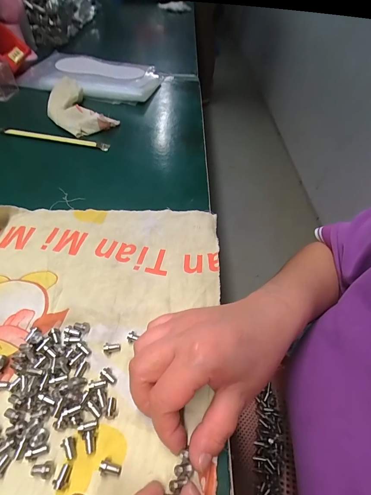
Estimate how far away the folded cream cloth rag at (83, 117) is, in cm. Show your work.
Edge pixels: (57, 81), (109, 129)
Real size ≈ 12.9 cm
Apparent size = sqrt((109 - 57)^2 + (129 - 81)^2) = 71 px
Focal length ≈ 270 px
Distance = focal length * real size / apparent size = 270 * 12.9 / 71 = 49.1 cm
